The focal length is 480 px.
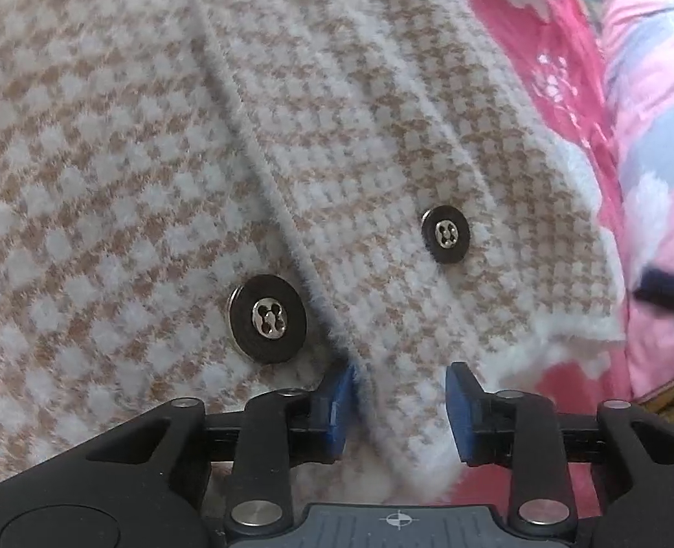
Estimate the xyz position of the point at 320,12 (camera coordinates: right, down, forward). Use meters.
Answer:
(-0.010, -0.114, 0.192)

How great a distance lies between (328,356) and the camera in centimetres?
16.8

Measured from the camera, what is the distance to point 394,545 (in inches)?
2.18

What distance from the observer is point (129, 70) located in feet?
0.436

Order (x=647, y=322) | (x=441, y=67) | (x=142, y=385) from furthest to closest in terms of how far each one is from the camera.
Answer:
(x=647, y=322) > (x=441, y=67) > (x=142, y=385)

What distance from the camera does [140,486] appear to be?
66mm

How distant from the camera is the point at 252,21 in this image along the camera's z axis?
166mm

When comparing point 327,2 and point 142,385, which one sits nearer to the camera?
point 142,385

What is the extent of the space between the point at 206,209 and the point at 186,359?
0.046 metres

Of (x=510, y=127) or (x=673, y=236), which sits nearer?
(x=510, y=127)

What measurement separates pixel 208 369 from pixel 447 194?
0.445 ft

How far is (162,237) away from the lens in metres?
0.134

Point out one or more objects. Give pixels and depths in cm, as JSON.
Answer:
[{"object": "beige-and-white houndstooth cardigan", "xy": [76, 144], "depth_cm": 11.8}]

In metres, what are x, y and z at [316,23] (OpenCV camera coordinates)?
(-0.011, -0.107, 0.190)

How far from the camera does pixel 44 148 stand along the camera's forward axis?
0.112m

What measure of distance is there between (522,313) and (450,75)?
13.3 centimetres

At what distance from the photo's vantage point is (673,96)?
47.9 cm

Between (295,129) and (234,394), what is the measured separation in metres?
0.093
